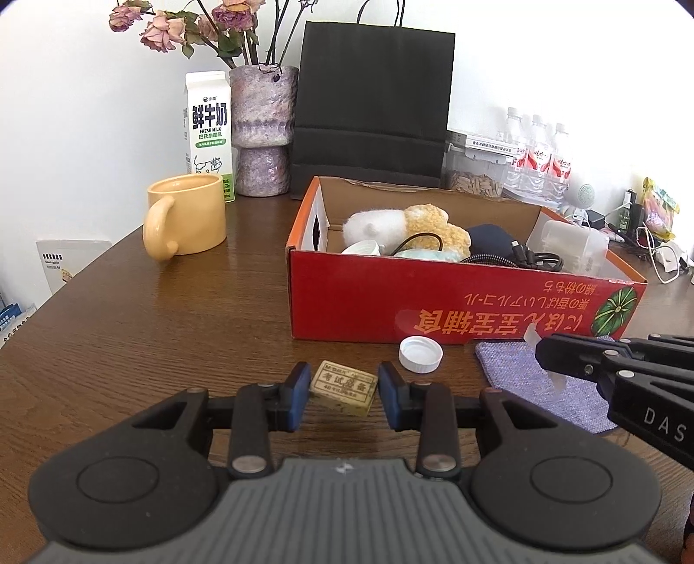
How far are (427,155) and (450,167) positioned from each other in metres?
0.050

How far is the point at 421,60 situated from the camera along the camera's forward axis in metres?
0.420

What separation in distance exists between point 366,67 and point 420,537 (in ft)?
1.861

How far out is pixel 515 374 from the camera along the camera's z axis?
0.204 metres

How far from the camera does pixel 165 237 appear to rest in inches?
12.47

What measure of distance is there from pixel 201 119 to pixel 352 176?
0.895 ft

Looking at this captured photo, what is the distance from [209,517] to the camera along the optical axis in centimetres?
4.1

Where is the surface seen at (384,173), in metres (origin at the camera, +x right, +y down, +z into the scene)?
(0.066, -0.197, 0.522)

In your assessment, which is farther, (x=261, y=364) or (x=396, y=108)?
(x=396, y=108)

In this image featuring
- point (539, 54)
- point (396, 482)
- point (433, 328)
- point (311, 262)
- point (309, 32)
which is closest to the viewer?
point (396, 482)

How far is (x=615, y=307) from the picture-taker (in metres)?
0.218

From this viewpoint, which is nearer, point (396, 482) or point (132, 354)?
point (396, 482)

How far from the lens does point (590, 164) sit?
22.21 inches

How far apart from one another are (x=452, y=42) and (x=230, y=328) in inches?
20.68

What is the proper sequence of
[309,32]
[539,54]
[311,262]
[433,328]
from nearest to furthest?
1. [311,262]
2. [433,328]
3. [309,32]
4. [539,54]

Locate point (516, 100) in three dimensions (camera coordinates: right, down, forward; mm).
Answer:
(359, -396, 521)

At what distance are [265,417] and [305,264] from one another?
127 millimetres

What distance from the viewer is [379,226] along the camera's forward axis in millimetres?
323

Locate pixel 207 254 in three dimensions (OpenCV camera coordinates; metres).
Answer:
(-0.157, -0.041, 0.345)

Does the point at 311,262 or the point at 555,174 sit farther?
the point at 555,174

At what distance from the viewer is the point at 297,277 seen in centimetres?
20.2

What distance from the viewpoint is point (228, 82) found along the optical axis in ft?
1.485

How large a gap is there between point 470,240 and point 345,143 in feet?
0.954
